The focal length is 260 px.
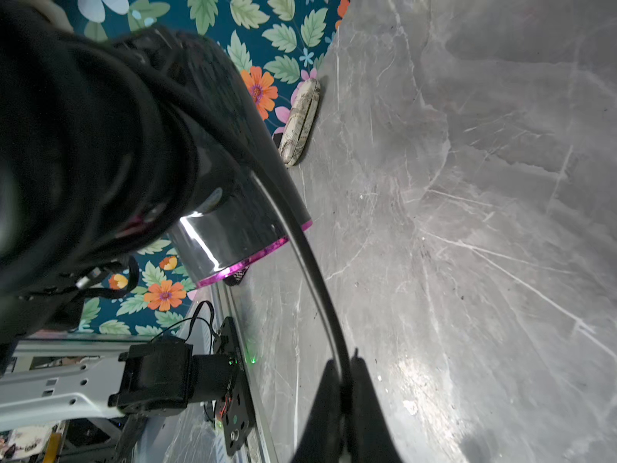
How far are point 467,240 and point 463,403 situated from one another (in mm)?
116

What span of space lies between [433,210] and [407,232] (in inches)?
1.30

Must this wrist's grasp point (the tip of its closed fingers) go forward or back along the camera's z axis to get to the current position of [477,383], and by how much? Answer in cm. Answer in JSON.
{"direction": "forward", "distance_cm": 8.2}

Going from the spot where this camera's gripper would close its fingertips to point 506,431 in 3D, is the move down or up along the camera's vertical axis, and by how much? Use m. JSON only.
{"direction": "down", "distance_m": 0.075}

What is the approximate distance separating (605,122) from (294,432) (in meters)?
0.399

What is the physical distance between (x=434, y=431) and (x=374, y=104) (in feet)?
1.138

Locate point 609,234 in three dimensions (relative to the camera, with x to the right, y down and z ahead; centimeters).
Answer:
(18.5, 0.2, 13.9)

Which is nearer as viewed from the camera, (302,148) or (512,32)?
(512,32)

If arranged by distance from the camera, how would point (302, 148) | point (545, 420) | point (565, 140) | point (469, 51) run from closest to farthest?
point (545, 420), point (565, 140), point (469, 51), point (302, 148)

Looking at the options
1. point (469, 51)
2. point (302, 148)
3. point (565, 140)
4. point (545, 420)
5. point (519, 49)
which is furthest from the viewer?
point (302, 148)

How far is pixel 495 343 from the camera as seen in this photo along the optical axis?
0.572 ft

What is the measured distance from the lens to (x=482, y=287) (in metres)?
0.189

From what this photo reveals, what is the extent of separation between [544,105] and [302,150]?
1.147 feet

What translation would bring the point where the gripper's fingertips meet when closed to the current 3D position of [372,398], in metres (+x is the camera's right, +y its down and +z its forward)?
(0.005, -0.007, -0.026)

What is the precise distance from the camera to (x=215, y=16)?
485mm

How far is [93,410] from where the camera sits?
0.349m

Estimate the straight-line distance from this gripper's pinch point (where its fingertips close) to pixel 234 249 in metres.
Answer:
0.076

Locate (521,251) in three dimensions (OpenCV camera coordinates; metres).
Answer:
(0.157, 0.014, 0.174)

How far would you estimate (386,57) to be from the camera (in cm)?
35.6

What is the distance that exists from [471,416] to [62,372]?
452mm

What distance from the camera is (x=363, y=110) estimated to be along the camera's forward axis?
36.5 cm

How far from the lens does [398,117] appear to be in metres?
0.307

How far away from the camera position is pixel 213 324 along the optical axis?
0.580m

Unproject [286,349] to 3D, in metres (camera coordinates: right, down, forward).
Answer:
(-0.027, 0.152, 0.369)

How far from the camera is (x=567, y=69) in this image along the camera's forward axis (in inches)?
6.90

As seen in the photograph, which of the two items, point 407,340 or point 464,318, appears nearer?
point 464,318
